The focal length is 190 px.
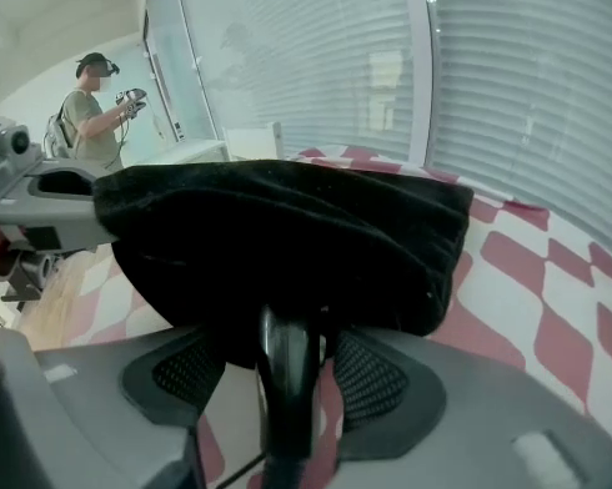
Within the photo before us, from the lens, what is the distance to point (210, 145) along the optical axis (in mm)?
844

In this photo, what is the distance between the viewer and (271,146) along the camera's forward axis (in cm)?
44.2

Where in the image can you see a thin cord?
(236, 475)

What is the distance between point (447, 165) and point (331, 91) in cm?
30.6

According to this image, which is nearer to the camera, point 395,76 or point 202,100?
point 395,76

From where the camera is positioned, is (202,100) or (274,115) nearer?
(274,115)

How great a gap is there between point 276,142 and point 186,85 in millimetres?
1176

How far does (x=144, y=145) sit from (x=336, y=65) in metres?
3.020

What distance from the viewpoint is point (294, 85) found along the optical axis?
42.5cm

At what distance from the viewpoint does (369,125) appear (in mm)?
368

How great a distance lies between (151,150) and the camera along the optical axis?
2019mm

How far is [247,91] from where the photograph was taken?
55.8 cm

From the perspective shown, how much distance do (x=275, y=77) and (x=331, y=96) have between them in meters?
0.220

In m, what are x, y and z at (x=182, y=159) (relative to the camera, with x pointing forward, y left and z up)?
(0.729, 0.576, 0.403)

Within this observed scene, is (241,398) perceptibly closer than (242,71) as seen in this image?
Yes

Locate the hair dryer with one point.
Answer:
(284, 386)

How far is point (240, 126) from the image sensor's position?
72.7cm

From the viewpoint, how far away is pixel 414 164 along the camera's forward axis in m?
0.317

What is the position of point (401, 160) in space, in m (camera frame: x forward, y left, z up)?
(0.364, -0.207, 0.176)
